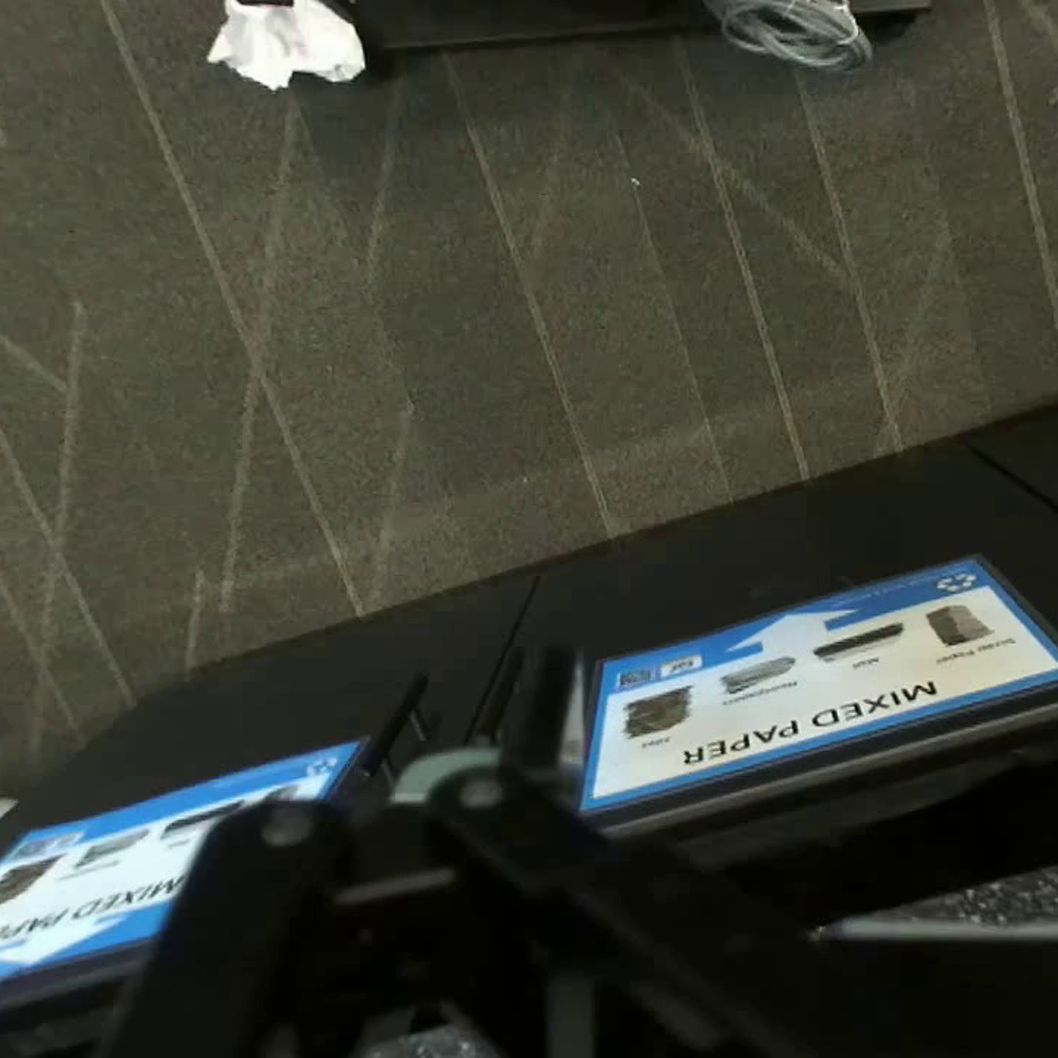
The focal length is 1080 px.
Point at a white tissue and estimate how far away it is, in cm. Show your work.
Position in the image: (276, 41)
Edges: (213, 44), (360, 44)
Apparent span = 360 - 213 = 147 px
Actual span ≈ 14.0 cm
Depth = focal length * actual span / apparent span = 1080 * 14.0 / 147 = 102.9 cm
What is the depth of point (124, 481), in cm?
122.9
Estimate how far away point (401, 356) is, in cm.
118.6
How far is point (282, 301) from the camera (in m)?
1.174
